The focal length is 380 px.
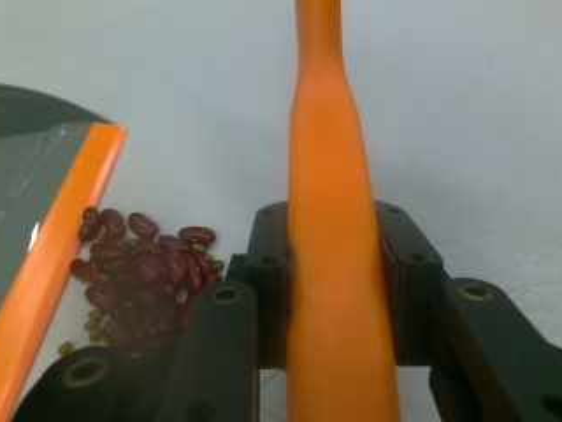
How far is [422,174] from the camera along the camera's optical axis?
182 millimetres

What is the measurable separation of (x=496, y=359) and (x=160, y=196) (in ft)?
0.517

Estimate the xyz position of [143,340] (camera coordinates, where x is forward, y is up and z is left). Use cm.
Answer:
(13.2, -4.4, 4.7)

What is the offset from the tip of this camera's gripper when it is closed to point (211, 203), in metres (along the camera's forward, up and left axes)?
(0.066, 0.012, 0.044)

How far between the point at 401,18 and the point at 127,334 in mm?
256

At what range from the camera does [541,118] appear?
200mm

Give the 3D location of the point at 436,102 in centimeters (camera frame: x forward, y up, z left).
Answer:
(21.1, 6.1, -8.7)

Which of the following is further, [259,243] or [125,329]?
[125,329]

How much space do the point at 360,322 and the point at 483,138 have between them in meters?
0.160

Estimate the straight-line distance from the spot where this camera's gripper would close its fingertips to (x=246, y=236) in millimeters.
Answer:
61

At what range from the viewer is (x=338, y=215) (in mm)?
93

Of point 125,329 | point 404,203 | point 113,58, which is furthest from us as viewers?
point 113,58

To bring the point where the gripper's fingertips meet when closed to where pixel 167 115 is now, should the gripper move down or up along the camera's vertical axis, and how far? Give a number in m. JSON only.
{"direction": "up", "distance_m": 0.061}

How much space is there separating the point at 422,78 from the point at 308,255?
180 millimetres

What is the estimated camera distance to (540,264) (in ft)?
0.503

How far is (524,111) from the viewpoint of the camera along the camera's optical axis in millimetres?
204

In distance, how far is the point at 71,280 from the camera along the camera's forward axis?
0.519ft

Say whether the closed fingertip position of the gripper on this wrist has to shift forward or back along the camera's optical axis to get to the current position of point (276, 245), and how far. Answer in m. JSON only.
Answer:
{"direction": "back", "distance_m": 0.026}

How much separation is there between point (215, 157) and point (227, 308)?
13.5cm

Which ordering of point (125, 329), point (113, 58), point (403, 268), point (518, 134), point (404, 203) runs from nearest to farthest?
point (403, 268), point (125, 329), point (404, 203), point (518, 134), point (113, 58)

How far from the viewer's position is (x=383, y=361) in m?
0.072

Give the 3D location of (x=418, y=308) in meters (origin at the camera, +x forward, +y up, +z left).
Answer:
(0.077, -0.020, -0.028)

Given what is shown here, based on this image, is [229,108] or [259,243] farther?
[229,108]

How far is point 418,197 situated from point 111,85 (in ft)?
0.615

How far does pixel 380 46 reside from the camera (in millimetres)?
242

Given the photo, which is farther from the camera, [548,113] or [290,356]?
[548,113]

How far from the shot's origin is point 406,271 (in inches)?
2.97
